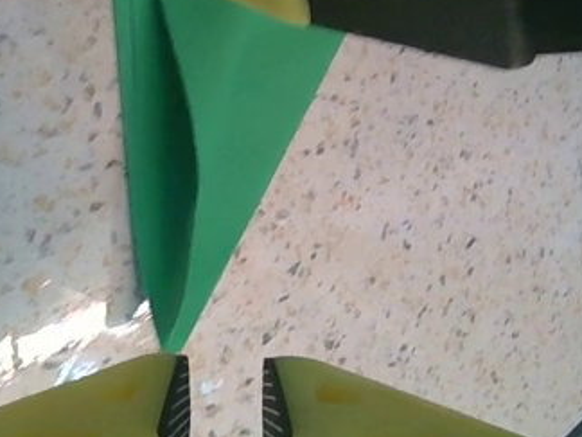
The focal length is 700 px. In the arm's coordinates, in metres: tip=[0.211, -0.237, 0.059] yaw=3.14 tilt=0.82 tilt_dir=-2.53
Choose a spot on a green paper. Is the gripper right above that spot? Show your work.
Green paper: at (220, 78)
Where the gripper would land: (51, 304)
Gap right in the picture ≈ 0.040 m
Gap up in the picture ≈ 0.043 m
Picture right, in the arm's axes = (cos(yaw), sin(yaw)) = (cos(3.14), sin(3.14)) = (-1.000, 0.002)
Picture up, in the arm's axes = (-sin(yaw), cos(yaw)) = (-0.002, -1.000)
Move = gap right · picture right + gap up · picture up = 0.040 · (-1.000, 0.002) + 0.043 · (-0.002, -1.000) = (-0.040, -0.043) m
Target = tip + move = (0.211, -0.237) + (-0.040, -0.043) = (0.171, -0.280) m
Length of the move = √((-0.040)² + (-0.043)²) = 0.059 m
Lined up (within 0.02 m)? 0.059 ≥ 0.02, so no
